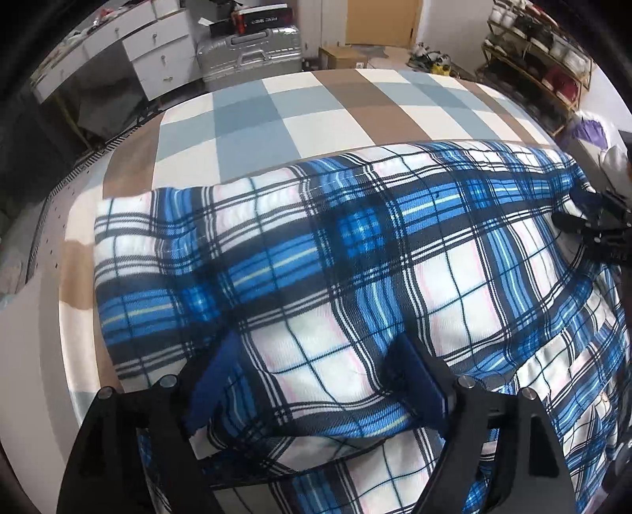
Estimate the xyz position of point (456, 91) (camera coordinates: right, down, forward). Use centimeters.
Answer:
(19.3, -24.7, 22.6)

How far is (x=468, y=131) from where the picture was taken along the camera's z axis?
19.4cm

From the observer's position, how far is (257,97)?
7.87 inches

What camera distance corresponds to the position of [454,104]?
21.0cm

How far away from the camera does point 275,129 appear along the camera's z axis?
18.0cm

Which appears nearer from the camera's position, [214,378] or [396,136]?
[214,378]

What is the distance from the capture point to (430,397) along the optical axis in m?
0.072

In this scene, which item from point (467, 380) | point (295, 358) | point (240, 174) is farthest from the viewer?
point (240, 174)

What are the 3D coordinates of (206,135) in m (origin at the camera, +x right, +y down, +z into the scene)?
(-0.101, -0.121, 0.178)

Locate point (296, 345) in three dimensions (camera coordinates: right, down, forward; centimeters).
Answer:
(-1.0, 3.4, 10.3)

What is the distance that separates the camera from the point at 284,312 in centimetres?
10.5

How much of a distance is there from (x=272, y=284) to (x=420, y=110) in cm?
23.6

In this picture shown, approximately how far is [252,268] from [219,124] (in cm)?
17.0

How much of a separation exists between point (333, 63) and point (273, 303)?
3.891 ft

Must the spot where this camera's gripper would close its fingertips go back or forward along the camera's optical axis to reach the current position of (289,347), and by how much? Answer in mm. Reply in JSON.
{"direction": "back", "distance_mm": 28}

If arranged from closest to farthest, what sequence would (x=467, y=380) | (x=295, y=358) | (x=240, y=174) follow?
(x=467, y=380)
(x=295, y=358)
(x=240, y=174)

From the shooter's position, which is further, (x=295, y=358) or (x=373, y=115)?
(x=373, y=115)

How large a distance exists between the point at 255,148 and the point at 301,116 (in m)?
0.057

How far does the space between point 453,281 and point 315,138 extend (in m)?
0.150

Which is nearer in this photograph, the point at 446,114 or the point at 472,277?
the point at 472,277

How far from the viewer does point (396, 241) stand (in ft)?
0.368

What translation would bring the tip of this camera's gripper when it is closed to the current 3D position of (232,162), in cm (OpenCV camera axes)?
(-6.6, -11.8, 3.5)

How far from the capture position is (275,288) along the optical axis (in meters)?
0.105

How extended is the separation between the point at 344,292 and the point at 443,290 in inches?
2.05

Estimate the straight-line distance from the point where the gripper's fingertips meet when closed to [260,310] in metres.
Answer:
0.040

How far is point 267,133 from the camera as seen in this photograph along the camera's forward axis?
0.585 ft

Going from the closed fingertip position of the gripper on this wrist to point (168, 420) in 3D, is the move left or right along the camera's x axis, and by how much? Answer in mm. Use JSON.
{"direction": "left", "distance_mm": 44}
